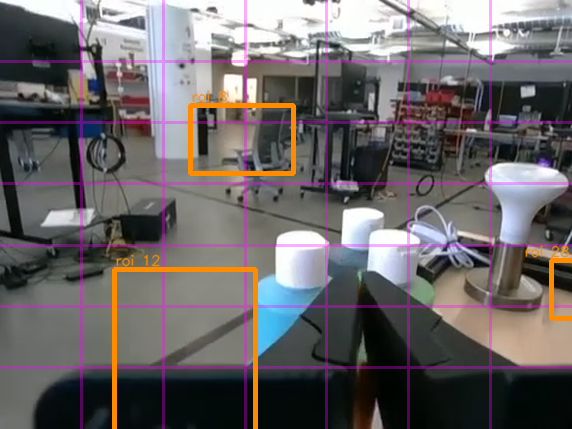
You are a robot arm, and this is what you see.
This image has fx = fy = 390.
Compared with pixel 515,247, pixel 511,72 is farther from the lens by 4.85 m.
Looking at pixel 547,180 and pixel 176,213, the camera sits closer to pixel 547,180.
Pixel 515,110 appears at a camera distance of 5.32 m.
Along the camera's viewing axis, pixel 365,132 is 4.80 m out.
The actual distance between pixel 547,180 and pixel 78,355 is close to 1.86 m.
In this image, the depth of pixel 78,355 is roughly 1.71 m.
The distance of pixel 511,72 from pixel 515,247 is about 6.09 m.
